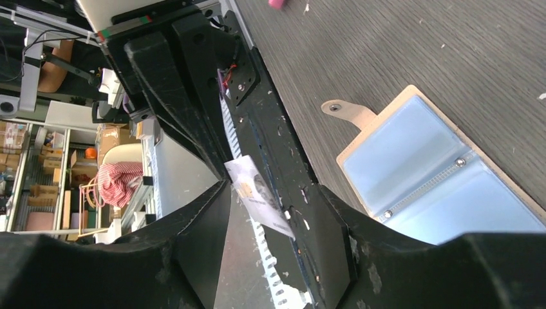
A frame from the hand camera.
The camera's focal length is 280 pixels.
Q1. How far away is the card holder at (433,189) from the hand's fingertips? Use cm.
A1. 14.2

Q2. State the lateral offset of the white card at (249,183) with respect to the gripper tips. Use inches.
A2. left: 0.5

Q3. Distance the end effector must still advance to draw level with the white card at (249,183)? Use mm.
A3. 18

